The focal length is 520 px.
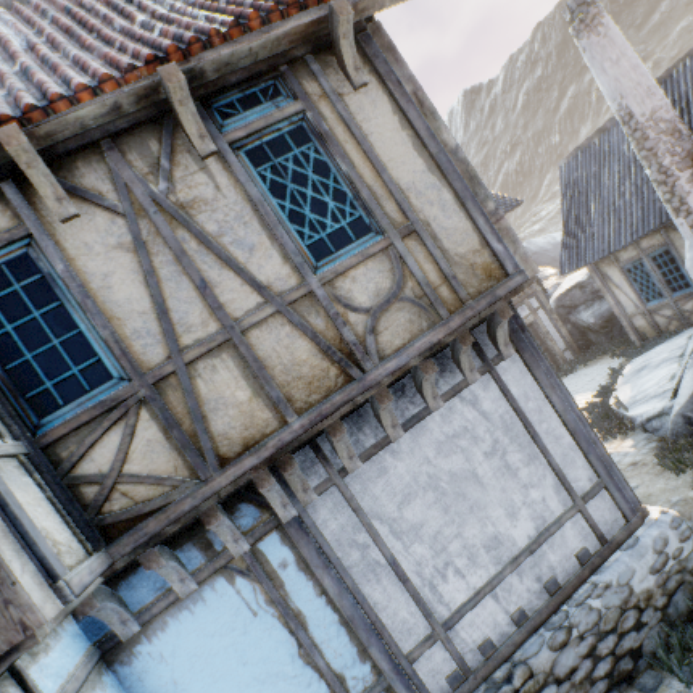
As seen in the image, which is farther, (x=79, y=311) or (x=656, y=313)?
(x=656, y=313)

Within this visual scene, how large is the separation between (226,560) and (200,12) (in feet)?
16.1

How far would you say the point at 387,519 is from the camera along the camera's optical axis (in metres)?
4.93

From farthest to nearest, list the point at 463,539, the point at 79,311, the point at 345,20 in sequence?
the point at 463,539 → the point at 345,20 → the point at 79,311

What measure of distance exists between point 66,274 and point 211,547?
2.53 metres

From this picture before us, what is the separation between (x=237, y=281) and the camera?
4473 mm

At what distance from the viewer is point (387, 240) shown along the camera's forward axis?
475 centimetres

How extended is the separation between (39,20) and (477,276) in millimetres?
5290

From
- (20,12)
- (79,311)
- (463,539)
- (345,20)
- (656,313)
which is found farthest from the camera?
(656,313)

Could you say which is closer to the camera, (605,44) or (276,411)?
(276,411)

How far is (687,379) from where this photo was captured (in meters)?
8.04

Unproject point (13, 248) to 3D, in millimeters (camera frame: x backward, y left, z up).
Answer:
(-4219, 2477, 729)

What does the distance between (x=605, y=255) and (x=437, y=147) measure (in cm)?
1048

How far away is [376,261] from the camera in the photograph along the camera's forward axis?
186 inches

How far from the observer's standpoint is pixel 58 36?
536 cm

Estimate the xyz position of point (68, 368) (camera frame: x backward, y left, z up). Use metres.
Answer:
(-4.14, 2.06, -0.17)

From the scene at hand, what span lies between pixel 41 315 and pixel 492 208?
13.3ft

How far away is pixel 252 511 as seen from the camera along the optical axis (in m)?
4.74

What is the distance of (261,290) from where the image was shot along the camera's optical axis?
446 centimetres

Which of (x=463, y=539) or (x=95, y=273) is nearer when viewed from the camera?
(x=95, y=273)

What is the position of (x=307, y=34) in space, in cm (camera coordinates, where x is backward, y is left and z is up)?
(-475, 32, 277)

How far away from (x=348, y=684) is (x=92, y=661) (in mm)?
2123

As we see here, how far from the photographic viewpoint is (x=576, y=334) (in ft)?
60.7
